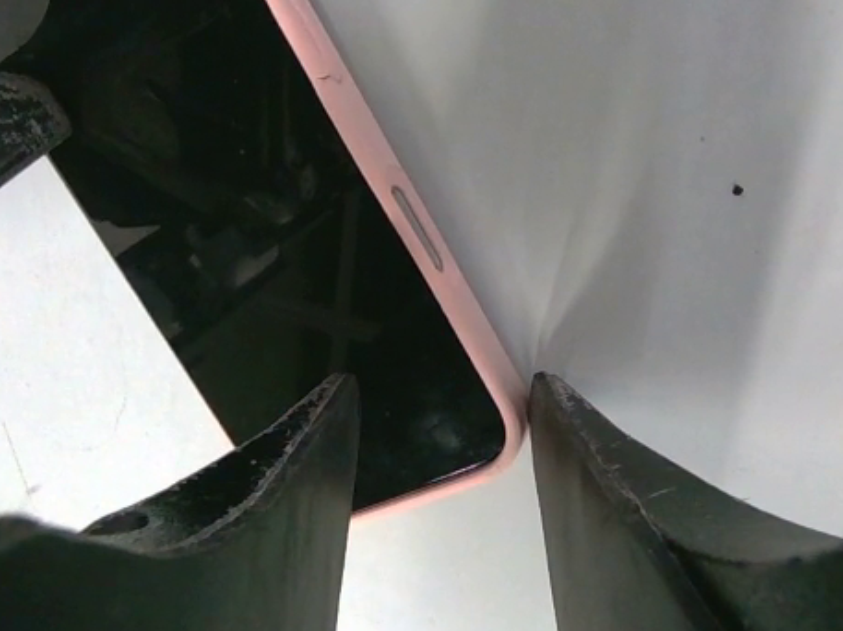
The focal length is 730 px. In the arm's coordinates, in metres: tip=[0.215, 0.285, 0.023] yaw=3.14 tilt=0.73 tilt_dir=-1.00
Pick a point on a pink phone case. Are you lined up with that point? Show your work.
Pink phone case: pixel (417, 227)
Going straight down, the gripper lands at: (450, 374)
Gap right in the image ≈ -0.008 m
Gap up in the image ≈ 0.030 m
Image right, in the arm's axes = (cos(yaw), sin(yaw)) = (cos(3.14), sin(3.14)) = (-1.000, 0.002)
Image up, in the arm's axes = (-sin(yaw), cos(yaw)) = (-0.002, -1.000)
Move = gap right × image right + gap up × image up = -0.008 × (-1.000, 0.002) + 0.030 × (-0.002, -1.000) = (0.008, -0.030) m
Target = tip + move = (0.215, 0.285) + (0.008, -0.030) = (0.223, 0.255) m
Length of the move = √(0.008² + (-0.030)²) = 0.031 m
Lined up (within 0.02 m)? 0.031 ≥ 0.02, so no
